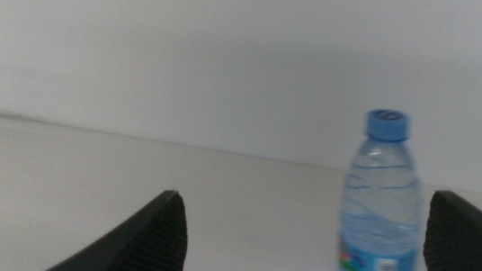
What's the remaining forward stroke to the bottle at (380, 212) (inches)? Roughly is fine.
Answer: 7 inches in the pointing direction.
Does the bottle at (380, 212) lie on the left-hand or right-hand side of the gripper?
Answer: Right, I think.
